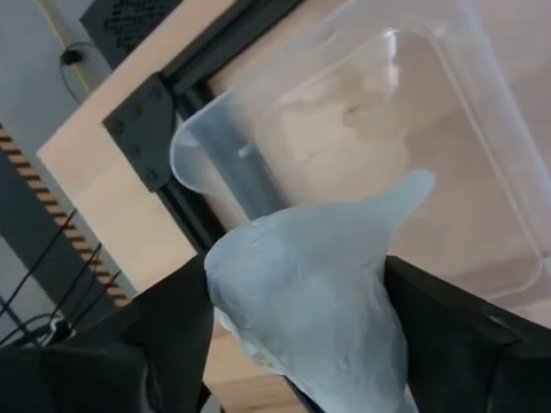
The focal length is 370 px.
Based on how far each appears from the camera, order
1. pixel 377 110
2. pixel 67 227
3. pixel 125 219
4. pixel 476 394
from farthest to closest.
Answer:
pixel 67 227
pixel 125 219
pixel 377 110
pixel 476 394

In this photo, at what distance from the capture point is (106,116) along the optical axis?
252mm

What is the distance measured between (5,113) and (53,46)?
395 millimetres

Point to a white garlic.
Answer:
(311, 304)

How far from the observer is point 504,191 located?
21.3 centimetres

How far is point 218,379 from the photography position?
0.357 meters

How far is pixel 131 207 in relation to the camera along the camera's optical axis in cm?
30.5

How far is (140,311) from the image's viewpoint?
0.071 meters

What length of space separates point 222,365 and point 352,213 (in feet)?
0.974

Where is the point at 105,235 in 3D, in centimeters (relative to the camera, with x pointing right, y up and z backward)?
(-15.4, -2.6, -32.9)

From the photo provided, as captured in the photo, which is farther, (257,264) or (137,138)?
(137,138)

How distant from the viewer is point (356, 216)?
100 millimetres

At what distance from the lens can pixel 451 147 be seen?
213 millimetres

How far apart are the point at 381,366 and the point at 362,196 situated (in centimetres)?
16.3

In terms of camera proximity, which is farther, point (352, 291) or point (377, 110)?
point (377, 110)

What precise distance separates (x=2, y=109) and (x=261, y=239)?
5.647 ft

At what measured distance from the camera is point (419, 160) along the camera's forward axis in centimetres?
22.1

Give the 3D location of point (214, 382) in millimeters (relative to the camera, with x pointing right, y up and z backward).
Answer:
(-61, -174, -362)
